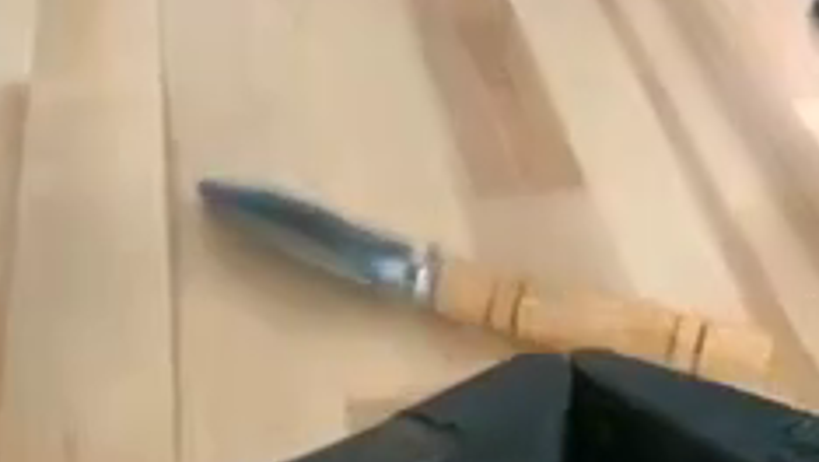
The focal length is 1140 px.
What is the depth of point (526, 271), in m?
0.338
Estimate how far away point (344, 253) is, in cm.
32.5
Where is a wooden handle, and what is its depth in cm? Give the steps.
Position in the image: (551, 320)
Endpoints: (435, 288), (772, 367)
Span in the image = √((772 − 435)² + (367 − 288)²) = 346 px
True span ≈ 9.2 cm
Depth = focal length × true span ÷ span in the image = 1140 × 9.2 ÷ 346 = 30.3 cm
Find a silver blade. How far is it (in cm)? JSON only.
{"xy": [334, 246], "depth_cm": 32.6}
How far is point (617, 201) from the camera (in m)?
0.365
